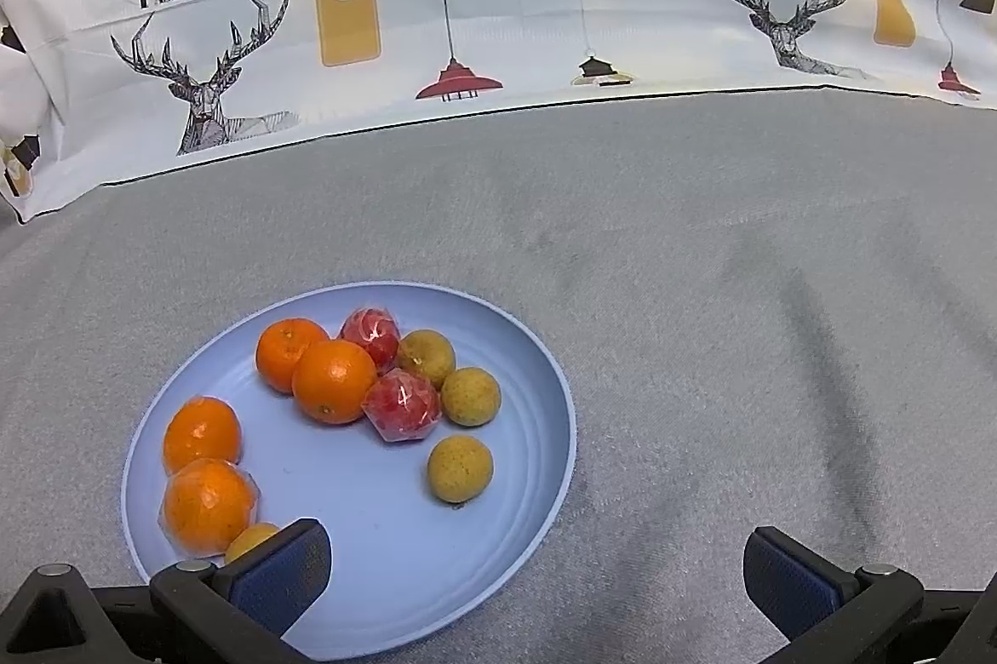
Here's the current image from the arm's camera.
The red fruit at column 399, row 404 is approximately thirty millimetres in width.
The true width of the small yellow fruit at column 461, row 462 is twenty-six millimetres.
The range from the camera to the small yellow fruit at column 461, row 462 is two hundred forty-two millimetres.
